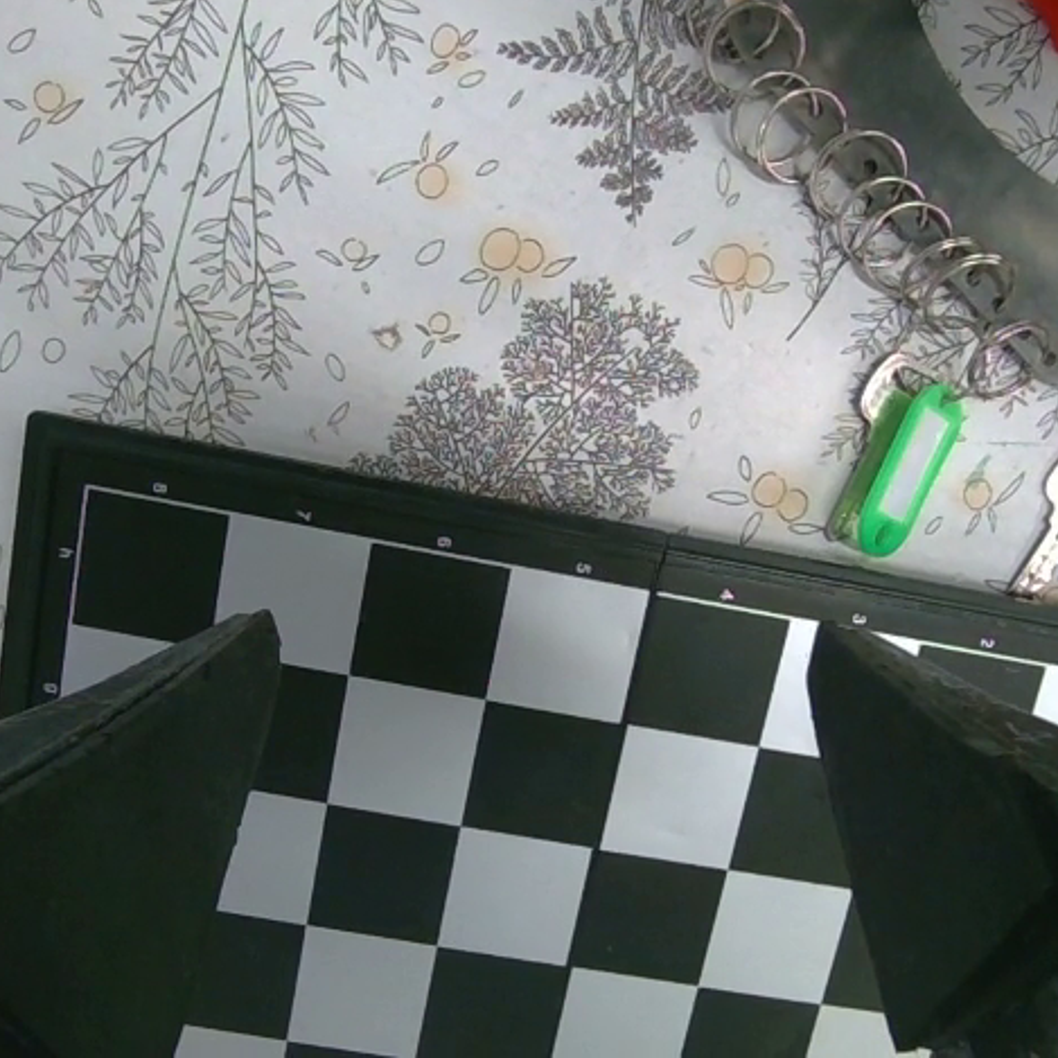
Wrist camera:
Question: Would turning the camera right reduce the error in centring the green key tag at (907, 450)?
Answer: Yes

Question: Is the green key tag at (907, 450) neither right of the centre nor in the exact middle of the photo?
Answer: No

